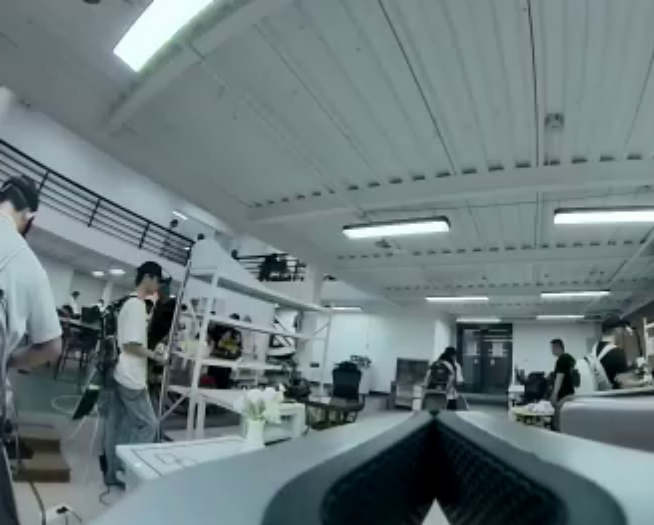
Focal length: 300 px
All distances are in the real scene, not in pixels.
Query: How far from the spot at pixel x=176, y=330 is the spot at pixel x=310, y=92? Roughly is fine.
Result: 2.6 meters.
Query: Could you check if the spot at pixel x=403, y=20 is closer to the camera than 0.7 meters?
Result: Nope.
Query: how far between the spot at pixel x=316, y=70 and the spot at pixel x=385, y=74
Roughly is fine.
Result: 0.5 meters.
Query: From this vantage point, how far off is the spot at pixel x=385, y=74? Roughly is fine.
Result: 1.7 meters.
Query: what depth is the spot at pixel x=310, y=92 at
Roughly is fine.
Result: 2.1 meters.
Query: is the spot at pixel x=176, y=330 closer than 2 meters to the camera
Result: Nope.
